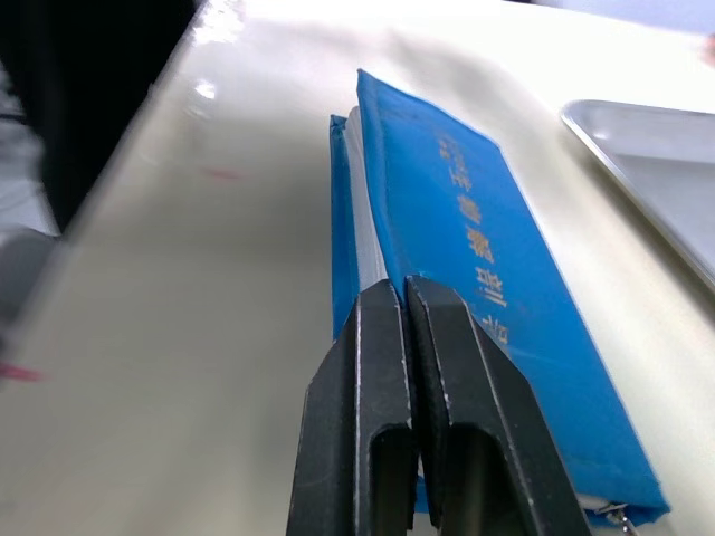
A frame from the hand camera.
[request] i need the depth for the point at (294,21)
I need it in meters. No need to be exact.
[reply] 0.39 meters
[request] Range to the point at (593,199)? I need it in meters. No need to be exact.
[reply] 0.25 meters
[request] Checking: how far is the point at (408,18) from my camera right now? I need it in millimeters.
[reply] 456 millimeters
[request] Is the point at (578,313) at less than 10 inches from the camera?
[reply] yes
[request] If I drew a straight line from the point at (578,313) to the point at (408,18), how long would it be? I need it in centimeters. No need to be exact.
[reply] 40 centimeters
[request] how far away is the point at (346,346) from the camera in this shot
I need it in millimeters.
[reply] 71 millimeters
